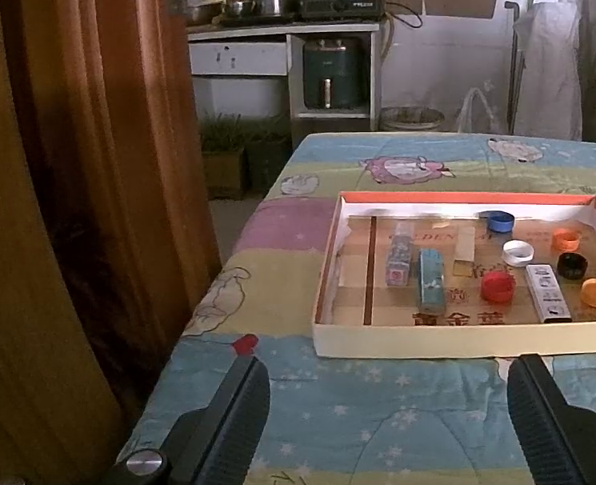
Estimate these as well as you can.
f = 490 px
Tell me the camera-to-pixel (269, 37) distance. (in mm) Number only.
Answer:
1795
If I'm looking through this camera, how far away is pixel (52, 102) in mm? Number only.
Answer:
300
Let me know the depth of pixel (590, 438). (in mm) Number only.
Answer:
76
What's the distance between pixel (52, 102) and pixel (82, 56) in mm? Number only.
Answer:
39
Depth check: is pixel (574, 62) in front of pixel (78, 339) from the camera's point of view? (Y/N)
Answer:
N
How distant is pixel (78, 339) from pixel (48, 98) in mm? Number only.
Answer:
162
